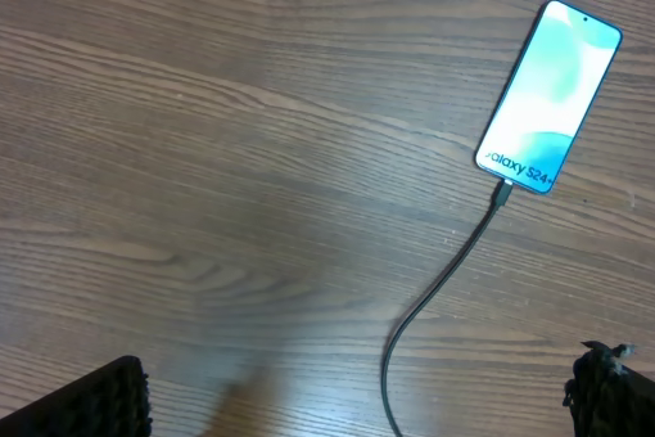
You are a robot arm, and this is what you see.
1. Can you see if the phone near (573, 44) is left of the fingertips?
nope
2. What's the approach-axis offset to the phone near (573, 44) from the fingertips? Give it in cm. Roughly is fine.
approx. 33 cm
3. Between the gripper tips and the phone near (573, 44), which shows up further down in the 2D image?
the gripper tips
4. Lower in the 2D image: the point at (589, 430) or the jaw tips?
the point at (589, 430)
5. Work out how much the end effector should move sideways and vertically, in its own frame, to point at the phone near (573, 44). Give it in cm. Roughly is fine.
20 cm to the right and 6 cm up
